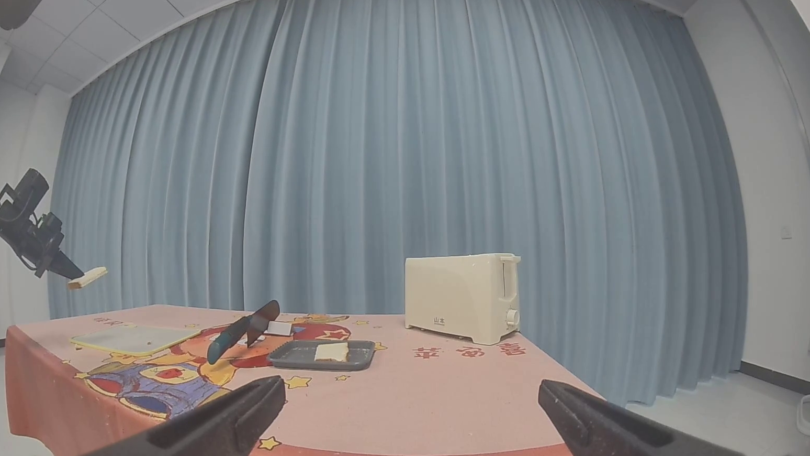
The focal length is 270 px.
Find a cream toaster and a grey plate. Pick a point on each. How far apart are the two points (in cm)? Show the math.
Cream toaster: pixel (468, 295), depth ≈ 48.5 cm
Grey plate: pixel (290, 356), depth ≈ 40.0 cm
Difference in the image plane ≈ 30.9 cm
Depth difference = 48.5 - 40.0 = 8.5 cm
Distance = √(difference in the image plane² + depth difference²) = √(30.9² + 8.5²) = 32.0 cm
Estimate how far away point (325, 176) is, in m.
1.30
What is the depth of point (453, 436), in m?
0.21
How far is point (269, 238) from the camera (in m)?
1.33
